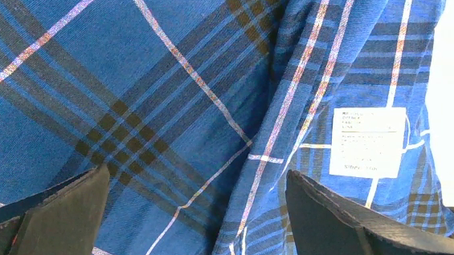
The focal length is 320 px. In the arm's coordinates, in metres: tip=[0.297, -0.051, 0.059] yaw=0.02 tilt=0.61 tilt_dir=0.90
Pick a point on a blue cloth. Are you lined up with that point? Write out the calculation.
Blue cloth: at (224, 35)
Where the gripper would land if lowered vertically: (176, 149)
Offset right in the image ~ 0.026 m
Offset up in the image ~ 0.060 m
Image right, in the arm's axes = (cos(yaw), sin(yaw)) = (cos(0.02), sin(0.02)) = (1.000, 0.020)
Image up, in the arm's axes = (-sin(yaw), cos(yaw)) = (-0.020, 1.000)
Move = offset right * image right + offset up * image up = 0.026 * (1.000, 0.020) + 0.060 * (-0.020, 1.000) = (0.025, 0.061) m
Goal = tip + move = (0.297, -0.051) + (0.025, 0.061) = (0.322, 0.010) m
Length of the move = sqrt(0.025**2 + 0.061**2) = 0.066 m
Lined up (within 0.02 m)? 0.066 >= 0.02, so no
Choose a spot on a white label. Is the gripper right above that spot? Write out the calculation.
White label: at (367, 147)
Where the gripper would land if lowered vertically: (176, 149)
Offset right in the image ~ 0.131 m
Offset up in the image ~ -0.016 m
Image right, in the arm's axes = (cos(yaw), sin(yaw)) = (cos(0.02), sin(0.02)) = (1.000, 0.020)
Image up, in the arm's axes = (-sin(yaw), cos(yaw)) = (-0.020, 1.000)
Move = offset right * image right + offset up * image up = 0.131 * (1.000, 0.020) + (-0.016) * (-0.020, 1.000) = (0.131, -0.013) m
Goal = tip + move = (0.297, -0.051) + (0.131, -0.013) = (0.428, -0.064) m
Length of the move = sqrt(0.131**2 + (-0.013)**2) = 0.132 m
Lined up (within 0.02 m)? 0.132 >= 0.02, so no
